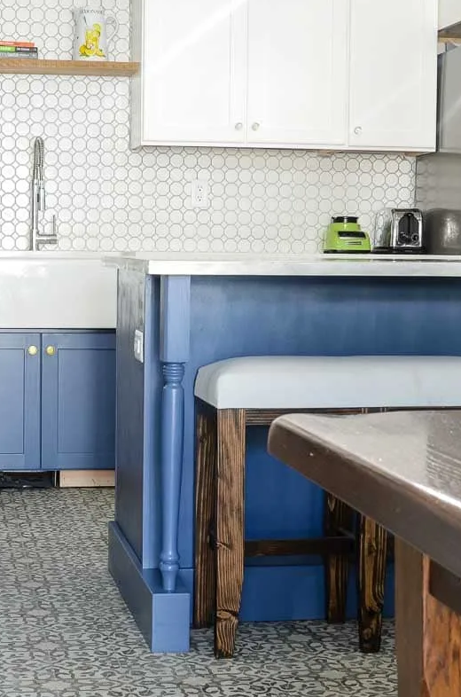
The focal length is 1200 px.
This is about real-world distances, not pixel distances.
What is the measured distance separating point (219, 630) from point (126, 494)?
0.68m

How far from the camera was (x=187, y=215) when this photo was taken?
5.29 m

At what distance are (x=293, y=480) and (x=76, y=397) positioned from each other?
1.84m

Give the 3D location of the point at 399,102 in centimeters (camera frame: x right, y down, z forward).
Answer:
(72, -104, 510)

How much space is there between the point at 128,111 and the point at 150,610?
9.66ft

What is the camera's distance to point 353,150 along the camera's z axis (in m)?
5.13

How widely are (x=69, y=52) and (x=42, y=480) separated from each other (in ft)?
6.06

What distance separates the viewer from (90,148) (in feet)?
17.1

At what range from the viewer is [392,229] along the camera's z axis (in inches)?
209

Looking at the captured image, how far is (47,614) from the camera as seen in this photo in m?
3.10

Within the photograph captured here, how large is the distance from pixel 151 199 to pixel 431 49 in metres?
1.36

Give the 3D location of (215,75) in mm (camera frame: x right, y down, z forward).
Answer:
(-60, -1124, 4928)

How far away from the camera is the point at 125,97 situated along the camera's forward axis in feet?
17.2

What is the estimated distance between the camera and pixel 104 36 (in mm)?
5099

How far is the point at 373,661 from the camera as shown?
9.10 feet

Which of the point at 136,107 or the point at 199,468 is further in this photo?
the point at 136,107

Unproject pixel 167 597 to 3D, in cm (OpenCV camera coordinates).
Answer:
(-14, 57, 279)

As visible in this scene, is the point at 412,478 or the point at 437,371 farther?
the point at 437,371

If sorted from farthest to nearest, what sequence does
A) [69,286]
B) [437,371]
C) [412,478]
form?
[69,286], [437,371], [412,478]

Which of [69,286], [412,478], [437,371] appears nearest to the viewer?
[412,478]

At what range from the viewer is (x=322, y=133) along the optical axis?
5.06m

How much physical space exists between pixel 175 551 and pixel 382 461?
6.28 ft
